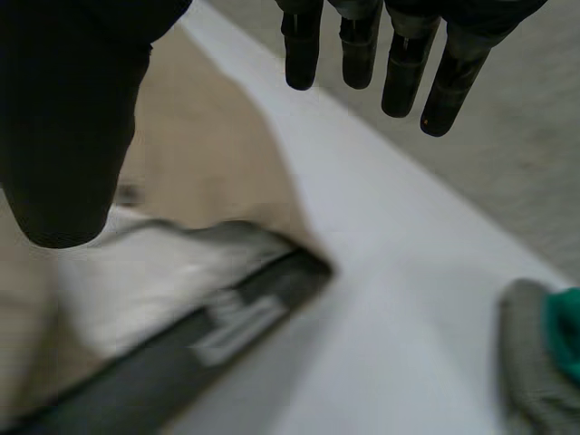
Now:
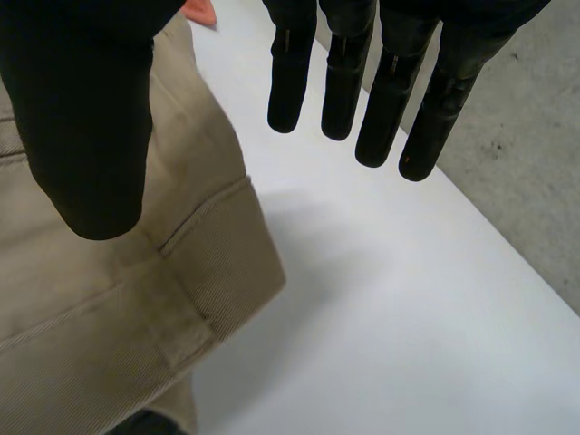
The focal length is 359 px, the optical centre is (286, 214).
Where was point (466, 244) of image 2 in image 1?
[404, 185]
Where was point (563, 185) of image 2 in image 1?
[463, 131]
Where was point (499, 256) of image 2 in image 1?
[429, 189]
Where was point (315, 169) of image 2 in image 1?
[296, 154]
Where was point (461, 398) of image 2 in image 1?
[411, 270]
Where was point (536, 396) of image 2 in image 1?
[457, 266]
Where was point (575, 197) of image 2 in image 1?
[472, 138]
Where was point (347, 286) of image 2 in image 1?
[335, 222]
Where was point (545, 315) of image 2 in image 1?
[463, 223]
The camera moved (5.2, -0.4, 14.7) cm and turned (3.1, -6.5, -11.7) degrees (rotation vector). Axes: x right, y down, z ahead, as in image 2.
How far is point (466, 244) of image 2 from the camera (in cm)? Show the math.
Same point in image 1: (404, 185)
Lens distortion: small
Without the rotation = (404, 185) rotated by (-3.1, 6.5, 11.7) degrees = (452, 233)
Disparity in x = 452 - 466 = -14 px
Pixels from centre = 452 - 286 = 166 px
Depth = (focal length * move right - pixels from centre * move ahead) / disparity = (359 * 5.2 - 166 * 14.7) / (-14) = (1866.8 - 2440.2) / (-14) = -573.4 / (-14) = 41.0 cm
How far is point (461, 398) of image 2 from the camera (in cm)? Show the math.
Same point in image 1: (411, 270)
Lens distortion: small
Without the rotation = (411, 270) rotated by (-3.1, 6.5, 11.7) degrees = (443, 323)
Disparity in y = 323 - 398 = -75 px
Pixels from centre = 323 - 214 = 109 px
Depth = (focal length * move down - pixels from centre * move ahead) / disparity = (359 * (-0.4) - 109 * 14.7) / (-75) = (-143.6 - 1602.3) / (-75) = -1745.9 / (-75) = 23.3 cm
